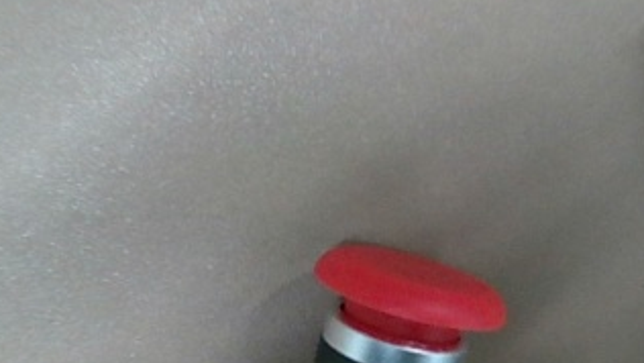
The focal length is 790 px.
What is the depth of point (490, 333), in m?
0.18
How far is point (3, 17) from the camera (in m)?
0.17
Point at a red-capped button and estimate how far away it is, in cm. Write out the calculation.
Location: (404, 298)
Opposite edges: (319, 276), (504, 323)
Size in the image = √((504 − 319)² + (323 − 276)²) = 191 px
True size ≈ 3.6 cm
Depth = focal length × true size ÷ size in the image = 790 × 3.6 ÷ 191 = 14.9 cm
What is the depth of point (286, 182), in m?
0.17
